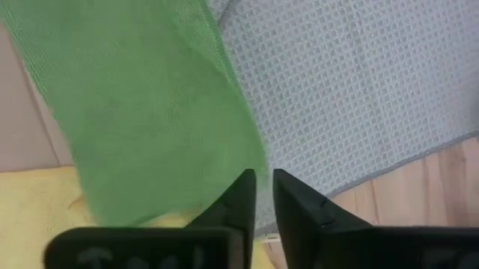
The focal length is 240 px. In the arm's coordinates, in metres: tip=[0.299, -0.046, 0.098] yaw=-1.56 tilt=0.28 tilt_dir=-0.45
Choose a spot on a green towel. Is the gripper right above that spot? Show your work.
Green towel: pixel (129, 66)
Where the gripper would land: (237, 143)
Offset right in the image: about -0.089 m
Offset up in the image: about 0.066 m
Image right, in the arm's axes = (cos(yaw), sin(yaw)) = (cos(-1.56), sin(-1.56)) = (0.011, -1.000)
Image up, in the arm's axes = (-sin(yaw), cos(yaw)) = (1.000, 0.011)
Move = offset right * image right + offset up * image up = -0.089 * (0.011, -1.000) + 0.066 * (1.000, 0.011) = (0.065, 0.090) m
Goal = tip + move = (0.299, -0.046) + (0.065, 0.090) = (0.364, 0.044) m
Length of the move = sqrt(0.065^2 + 0.090^2) = 0.111 m
Lined up (within 0.02 m)? 0.111 >= 0.02, so no
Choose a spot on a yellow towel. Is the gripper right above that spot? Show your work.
Yellow towel: pixel (43, 210)
Where the gripper would land: (237, 143)
Offset right in the image: about -0.161 m
Offset up in the image: about -0.052 m
Image right, in the arm's axes = (cos(yaw), sin(yaw)) = (cos(-1.56), sin(-1.56)) = (0.011, -1.000)
Image up, in the arm's axes = (-sin(yaw), cos(yaw)) = (1.000, 0.011)
Move = offset right * image right + offset up * image up = -0.161 * (0.011, -1.000) + (-0.052) * (1.000, 0.011) = (-0.054, 0.160) m
Goal = tip + move = (0.299, -0.046) + (-0.054, 0.160) = (0.245, 0.114) m
Length of the move = sqrt((-0.054)^2 + 0.160^2) = 0.169 m
Lined up (within 0.02 m)? 0.169 >= 0.02, so no
